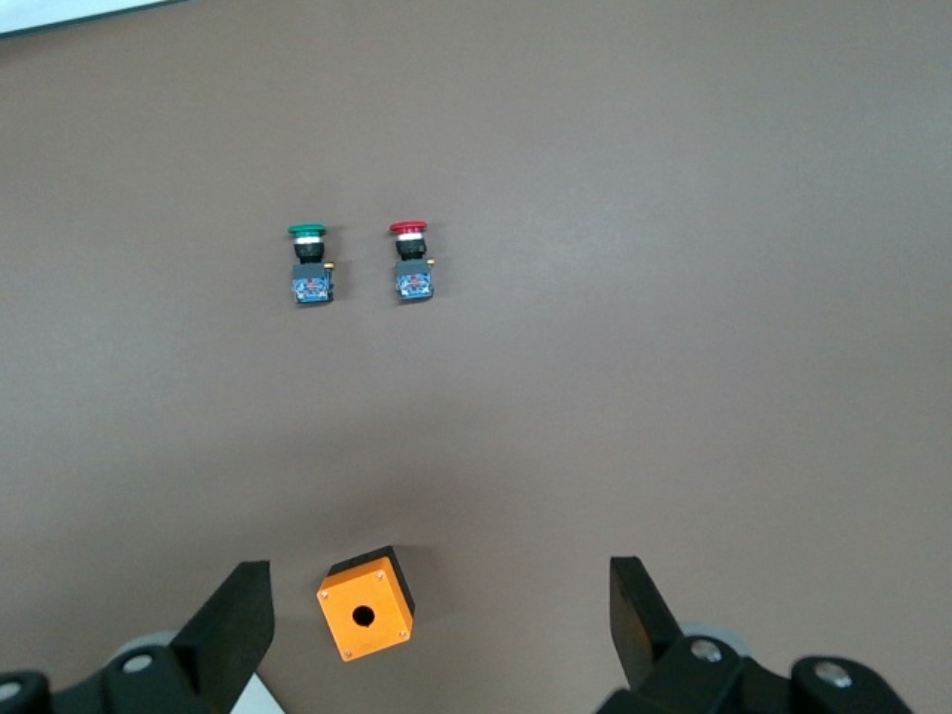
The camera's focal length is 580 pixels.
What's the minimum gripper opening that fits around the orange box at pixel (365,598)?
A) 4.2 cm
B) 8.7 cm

B)

